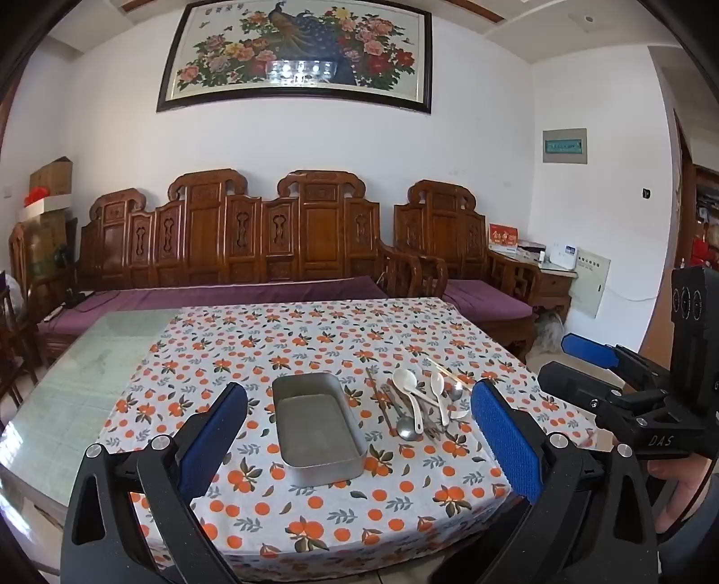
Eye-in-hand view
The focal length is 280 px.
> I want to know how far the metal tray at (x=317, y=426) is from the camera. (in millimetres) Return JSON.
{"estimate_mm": 442}
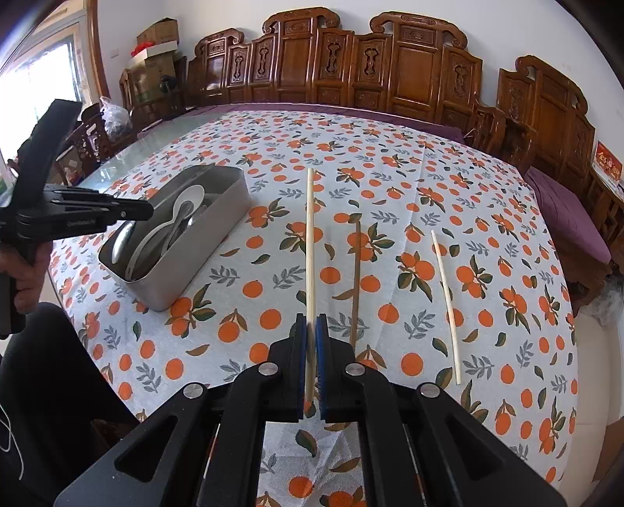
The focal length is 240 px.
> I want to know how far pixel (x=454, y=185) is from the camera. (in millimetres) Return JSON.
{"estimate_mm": 368}
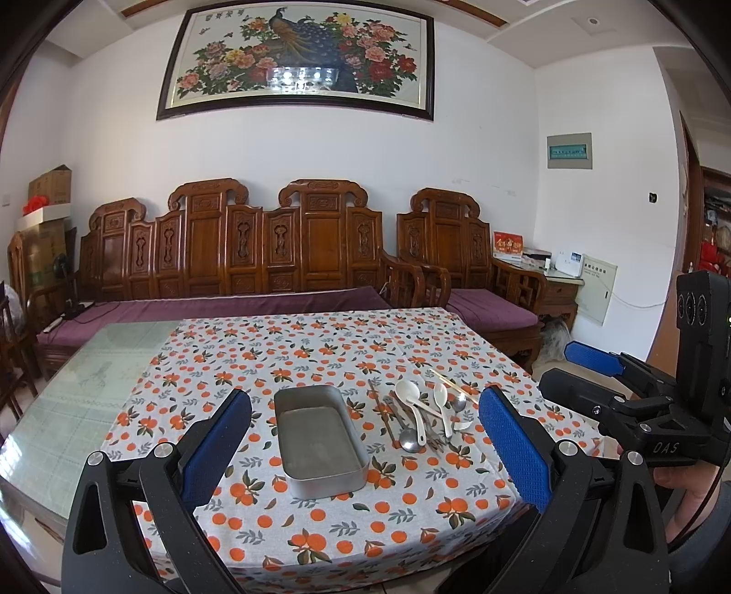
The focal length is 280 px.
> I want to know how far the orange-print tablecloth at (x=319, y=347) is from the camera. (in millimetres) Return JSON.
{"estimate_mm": 763}
